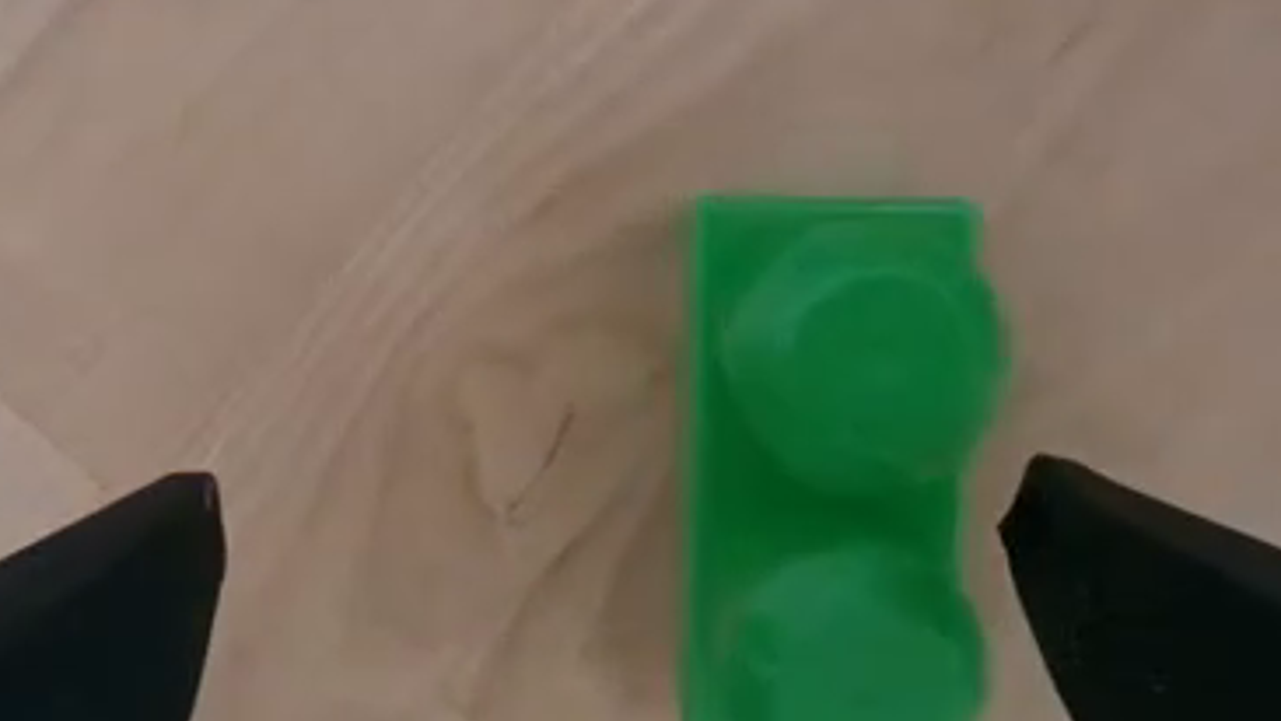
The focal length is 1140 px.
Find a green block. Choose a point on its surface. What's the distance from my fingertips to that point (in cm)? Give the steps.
Where the fingertips would meet: at (614, 524), depth ≈ 11.0 cm
Green block: at (845, 334), depth ≈ 11.3 cm
Ahead = object depth - fingertip depth = 11.3 - 11.0 = 0.3 cm
Right of the fingertips ≈ 2.3 cm
Down from the fingertips ≈ -1.8 cm
Total distance = √(ahead² + right² + down²) = √(0.3² + 2.3² + (-1.8)²) = 2.9 cm
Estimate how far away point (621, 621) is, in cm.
15.2
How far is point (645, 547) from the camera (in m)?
0.151
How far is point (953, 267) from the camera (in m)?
0.115
